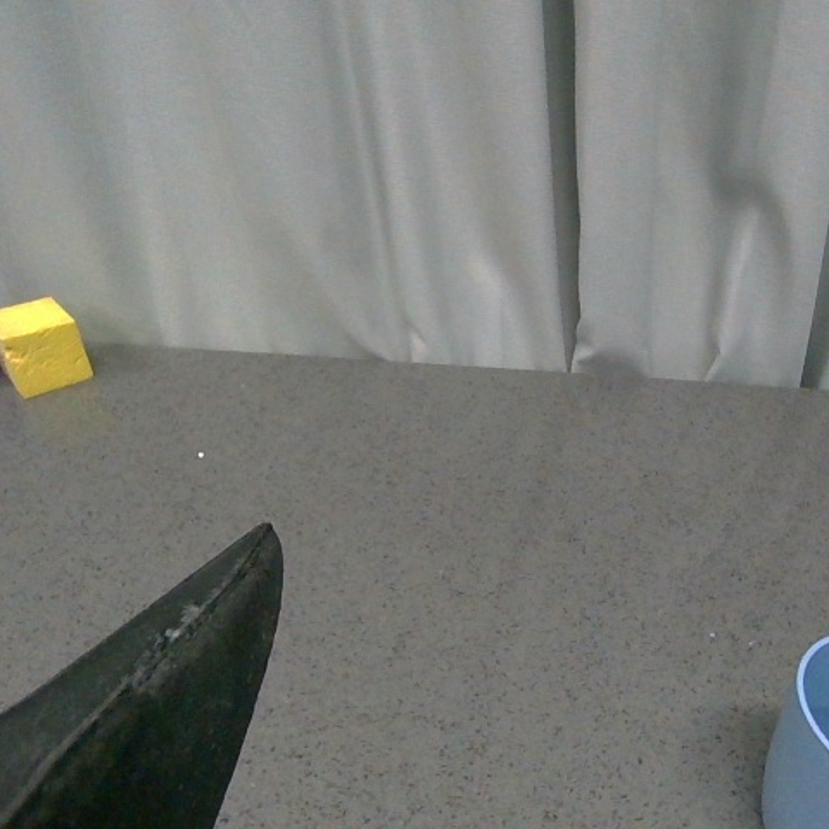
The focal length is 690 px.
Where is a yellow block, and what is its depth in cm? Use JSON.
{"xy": [37, 335], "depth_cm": 57.8}
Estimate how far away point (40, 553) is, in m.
0.450
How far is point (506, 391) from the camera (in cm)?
66.1
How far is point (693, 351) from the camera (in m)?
0.676
